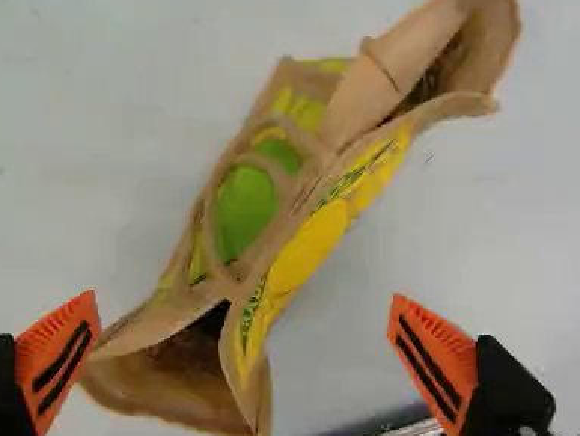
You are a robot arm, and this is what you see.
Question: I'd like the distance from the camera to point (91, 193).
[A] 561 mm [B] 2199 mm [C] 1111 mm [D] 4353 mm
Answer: A

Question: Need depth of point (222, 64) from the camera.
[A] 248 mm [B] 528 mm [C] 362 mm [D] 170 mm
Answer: B

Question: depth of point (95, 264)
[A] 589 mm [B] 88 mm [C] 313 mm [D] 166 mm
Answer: A

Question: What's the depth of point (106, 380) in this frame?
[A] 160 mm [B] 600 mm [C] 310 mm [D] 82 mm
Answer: C

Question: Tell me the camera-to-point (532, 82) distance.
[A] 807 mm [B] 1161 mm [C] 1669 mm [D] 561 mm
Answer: D

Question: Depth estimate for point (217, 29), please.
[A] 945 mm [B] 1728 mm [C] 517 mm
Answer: C

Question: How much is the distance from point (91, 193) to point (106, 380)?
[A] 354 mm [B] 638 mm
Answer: A

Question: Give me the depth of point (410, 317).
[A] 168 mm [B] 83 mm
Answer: A

